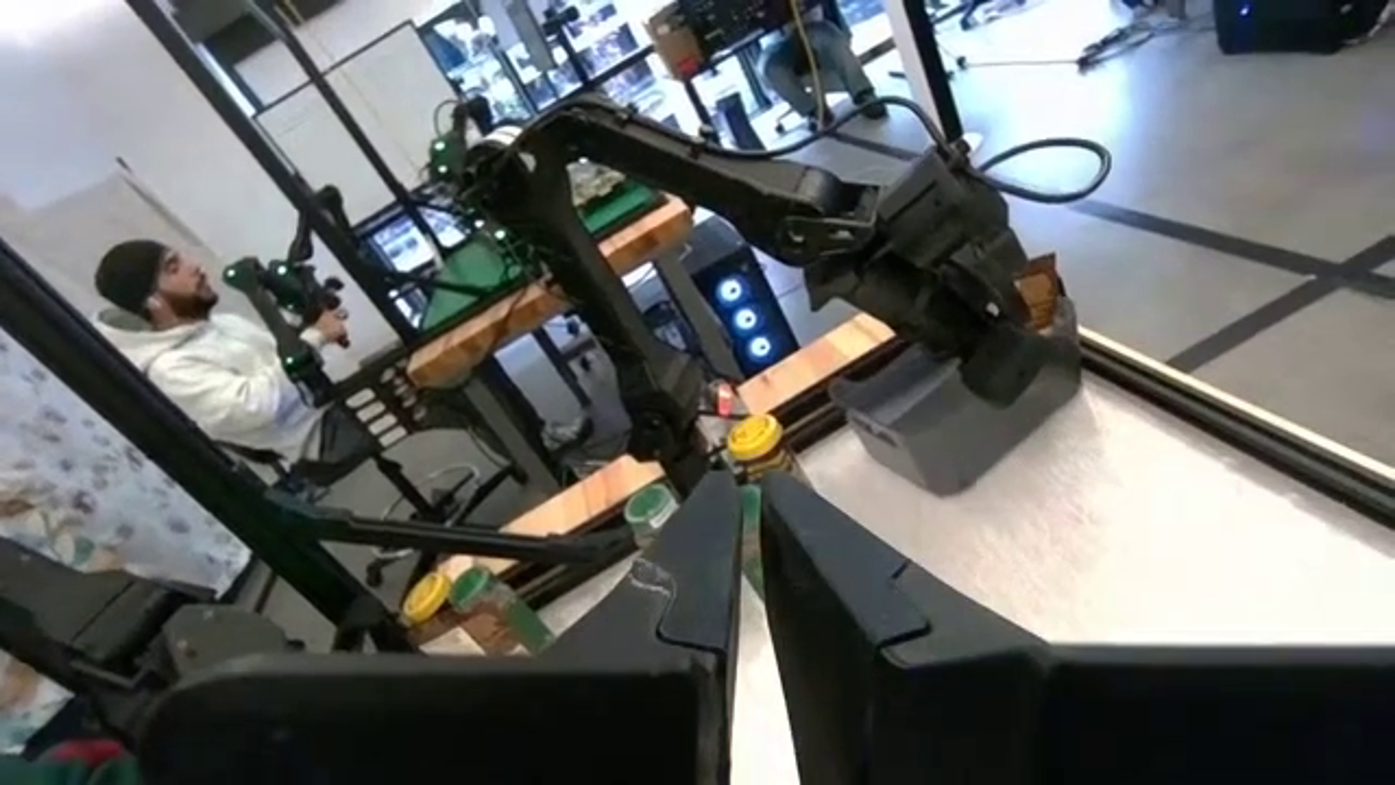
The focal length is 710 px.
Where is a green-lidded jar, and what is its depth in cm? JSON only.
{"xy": [502, 622], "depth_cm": 62.5}
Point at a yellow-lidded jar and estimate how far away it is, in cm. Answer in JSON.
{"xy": [763, 456], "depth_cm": 62.7}
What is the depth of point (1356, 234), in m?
1.816
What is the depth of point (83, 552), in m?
2.661
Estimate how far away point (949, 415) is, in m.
0.580
